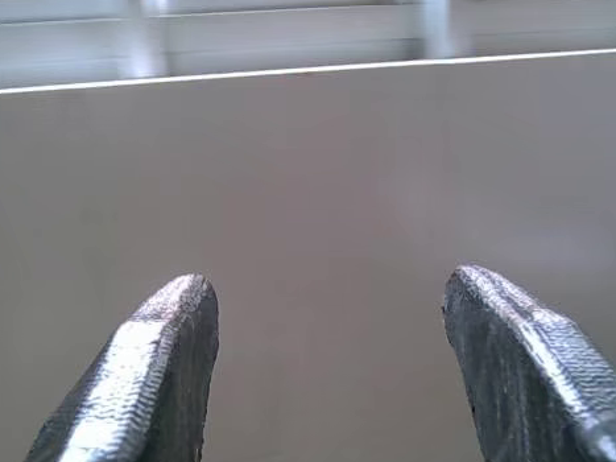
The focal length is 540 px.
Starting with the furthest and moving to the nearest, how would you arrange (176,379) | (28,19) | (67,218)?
(28,19) → (67,218) → (176,379)

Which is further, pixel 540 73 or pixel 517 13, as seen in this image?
pixel 517 13

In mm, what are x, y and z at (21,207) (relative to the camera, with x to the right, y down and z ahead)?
(-143, -11, 259)

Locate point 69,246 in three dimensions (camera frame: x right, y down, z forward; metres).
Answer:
(-0.123, 0.008, 0.268)

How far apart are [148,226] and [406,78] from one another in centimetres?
15.4

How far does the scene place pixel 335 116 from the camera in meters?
0.28

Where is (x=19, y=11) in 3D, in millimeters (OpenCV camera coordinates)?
(-171, -130, 312)

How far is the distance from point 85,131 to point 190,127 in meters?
0.05

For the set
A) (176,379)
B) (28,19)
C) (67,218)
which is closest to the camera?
(176,379)

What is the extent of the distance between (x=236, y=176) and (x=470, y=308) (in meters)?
0.20

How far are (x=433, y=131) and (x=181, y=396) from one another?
0.24 meters

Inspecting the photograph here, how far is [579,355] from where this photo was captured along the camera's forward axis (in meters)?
0.07

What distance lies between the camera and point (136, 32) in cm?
31.4

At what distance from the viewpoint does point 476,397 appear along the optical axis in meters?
0.09

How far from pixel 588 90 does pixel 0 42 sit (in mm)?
336

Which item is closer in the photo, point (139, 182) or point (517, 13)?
point (139, 182)

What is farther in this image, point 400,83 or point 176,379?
point 400,83

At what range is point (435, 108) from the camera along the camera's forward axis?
28.6 cm

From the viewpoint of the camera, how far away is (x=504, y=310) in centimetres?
8.1

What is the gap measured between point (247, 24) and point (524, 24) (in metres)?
0.19

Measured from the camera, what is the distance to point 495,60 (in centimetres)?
28.6

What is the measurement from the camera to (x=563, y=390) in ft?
0.21

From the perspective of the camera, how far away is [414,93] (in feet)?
0.93
